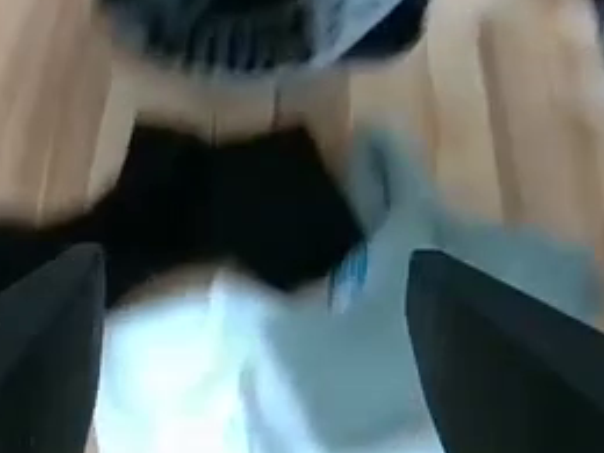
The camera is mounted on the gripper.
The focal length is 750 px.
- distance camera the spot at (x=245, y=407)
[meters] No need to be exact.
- 0.30 m
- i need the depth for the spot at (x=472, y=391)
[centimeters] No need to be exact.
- 9 cm
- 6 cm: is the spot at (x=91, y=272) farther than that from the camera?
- Yes
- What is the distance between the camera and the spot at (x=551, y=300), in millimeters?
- 355 mm
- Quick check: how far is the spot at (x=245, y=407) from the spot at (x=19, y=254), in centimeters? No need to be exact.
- 11 cm
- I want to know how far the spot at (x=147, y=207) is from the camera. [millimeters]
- 324 mm
